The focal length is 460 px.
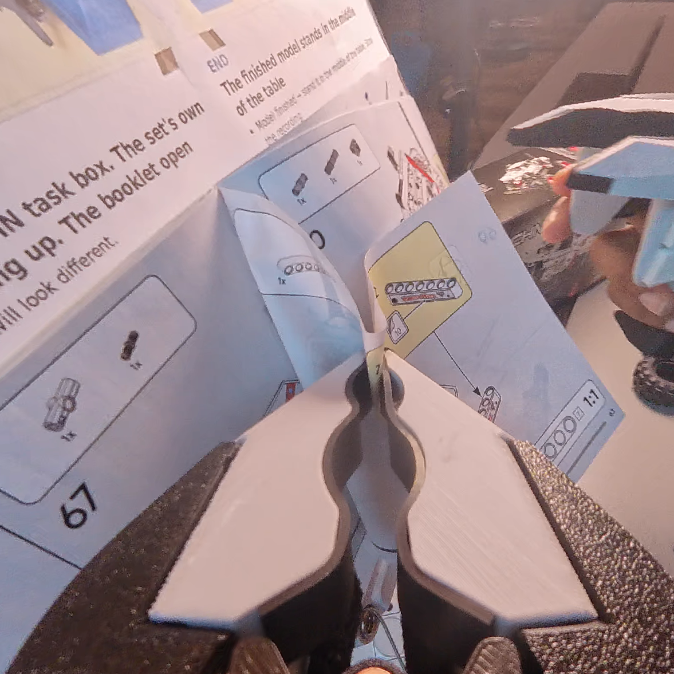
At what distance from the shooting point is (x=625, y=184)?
164 mm

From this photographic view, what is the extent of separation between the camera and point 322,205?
184 mm

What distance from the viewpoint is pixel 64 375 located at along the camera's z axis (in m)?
0.116

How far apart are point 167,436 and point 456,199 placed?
5.32 inches

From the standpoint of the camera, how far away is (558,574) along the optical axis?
0.062 meters

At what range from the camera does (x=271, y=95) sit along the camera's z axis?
0.620 feet

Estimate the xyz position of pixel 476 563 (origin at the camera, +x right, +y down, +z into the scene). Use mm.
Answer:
(22, 35, 65)

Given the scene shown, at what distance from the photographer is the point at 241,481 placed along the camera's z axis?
0.284ft

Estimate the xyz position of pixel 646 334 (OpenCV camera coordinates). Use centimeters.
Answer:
(18.2, 0.0, 25.5)

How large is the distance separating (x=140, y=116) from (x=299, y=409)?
3.88 inches

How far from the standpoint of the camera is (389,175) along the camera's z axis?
216 mm

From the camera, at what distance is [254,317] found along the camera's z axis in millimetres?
160

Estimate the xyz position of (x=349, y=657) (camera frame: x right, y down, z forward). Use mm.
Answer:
(5, 116, 151)

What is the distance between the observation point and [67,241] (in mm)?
125
